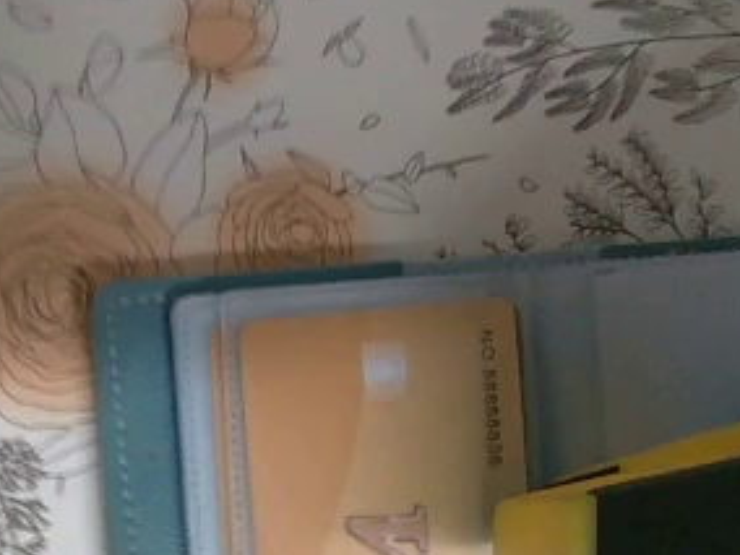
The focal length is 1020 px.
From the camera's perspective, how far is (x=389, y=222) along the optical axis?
0.633ft

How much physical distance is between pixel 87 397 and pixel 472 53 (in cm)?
9.9

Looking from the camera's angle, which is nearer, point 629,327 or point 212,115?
point 212,115

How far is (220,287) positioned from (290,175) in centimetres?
2.6

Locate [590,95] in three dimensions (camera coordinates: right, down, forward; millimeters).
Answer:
(44, -37, 215)

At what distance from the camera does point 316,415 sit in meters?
0.174

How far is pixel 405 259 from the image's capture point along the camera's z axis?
0.636ft

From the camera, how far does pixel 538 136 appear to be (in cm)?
20.9

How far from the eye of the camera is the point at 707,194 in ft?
0.747

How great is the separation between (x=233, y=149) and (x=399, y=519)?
0.235 feet

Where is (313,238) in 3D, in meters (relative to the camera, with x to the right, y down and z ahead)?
(-0.011, -0.007, 0.186)

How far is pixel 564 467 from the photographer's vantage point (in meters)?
0.197

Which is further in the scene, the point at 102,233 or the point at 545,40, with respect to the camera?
the point at 545,40

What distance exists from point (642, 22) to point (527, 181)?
0.045 meters

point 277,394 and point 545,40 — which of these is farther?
point 545,40

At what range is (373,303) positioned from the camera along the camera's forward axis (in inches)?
7.15

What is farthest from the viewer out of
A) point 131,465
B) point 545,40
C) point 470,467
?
point 545,40

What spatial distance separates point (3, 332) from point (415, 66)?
0.091 m

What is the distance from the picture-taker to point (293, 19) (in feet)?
0.609

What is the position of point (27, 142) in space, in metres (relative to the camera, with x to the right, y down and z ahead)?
(-0.057, -0.023, 0.163)

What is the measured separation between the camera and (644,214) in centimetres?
22.0

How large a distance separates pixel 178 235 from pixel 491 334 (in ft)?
0.196

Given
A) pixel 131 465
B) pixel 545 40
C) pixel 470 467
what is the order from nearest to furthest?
pixel 131 465 → pixel 470 467 → pixel 545 40
